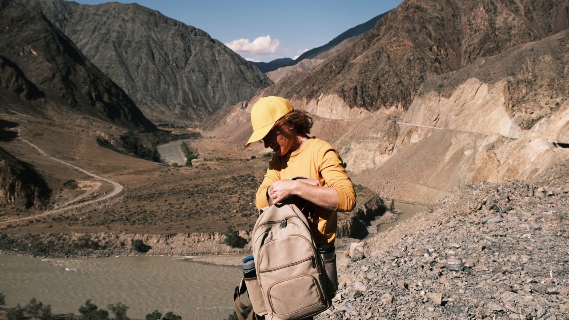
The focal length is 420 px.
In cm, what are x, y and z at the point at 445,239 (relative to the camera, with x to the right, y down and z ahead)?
(341, 169, 898)

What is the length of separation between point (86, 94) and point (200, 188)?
55287 millimetres

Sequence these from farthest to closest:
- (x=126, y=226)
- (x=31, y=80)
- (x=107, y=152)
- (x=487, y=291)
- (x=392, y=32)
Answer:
(x=31, y=80) → (x=392, y=32) → (x=107, y=152) → (x=126, y=226) → (x=487, y=291)

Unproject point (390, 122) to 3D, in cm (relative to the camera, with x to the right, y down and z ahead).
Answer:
(1003, -357, 4028)

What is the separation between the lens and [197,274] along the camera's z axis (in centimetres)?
2028

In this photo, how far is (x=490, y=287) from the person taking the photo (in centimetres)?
620

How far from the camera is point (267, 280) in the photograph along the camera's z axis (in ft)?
8.07

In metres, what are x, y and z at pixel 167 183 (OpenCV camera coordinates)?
(-9.44, 1.89, 34.31)

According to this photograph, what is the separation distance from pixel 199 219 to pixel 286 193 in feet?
80.8

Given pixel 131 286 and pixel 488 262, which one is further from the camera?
pixel 131 286

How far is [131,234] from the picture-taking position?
2403cm

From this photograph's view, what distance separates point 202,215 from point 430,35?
45.2m

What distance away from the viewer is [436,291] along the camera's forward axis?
21.1ft

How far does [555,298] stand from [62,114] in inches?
2793

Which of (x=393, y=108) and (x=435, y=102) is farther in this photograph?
(x=393, y=108)

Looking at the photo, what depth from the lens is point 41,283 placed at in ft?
62.7

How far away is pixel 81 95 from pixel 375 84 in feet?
173

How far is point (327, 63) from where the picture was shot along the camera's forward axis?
67.9 m

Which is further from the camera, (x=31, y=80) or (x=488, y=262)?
(x=31, y=80)

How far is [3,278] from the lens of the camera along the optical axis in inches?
772

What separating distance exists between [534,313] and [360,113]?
1895 inches

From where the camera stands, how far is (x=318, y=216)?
2.79 meters

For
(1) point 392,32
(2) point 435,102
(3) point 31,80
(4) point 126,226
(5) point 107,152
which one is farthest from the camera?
(3) point 31,80
